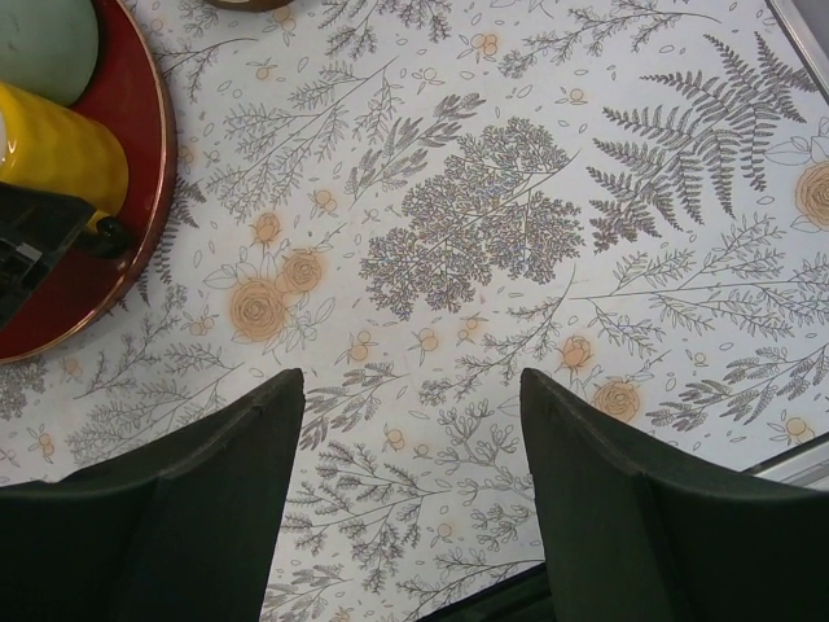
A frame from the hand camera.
Would the centre of the photo get closer to the yellow cup at pixel 56,149 if the yellow cup at pixel 56,149 were nudged slightly leftward?
a) yes b) no
Answer: b
Viewing this photo on a small screen that starts at the top and scrolls down, which of the mug at pixel 47,35 or the yellow cup at pixel 56,149 comes into view last?
a) the yellow cup b) the mug
Answer: a
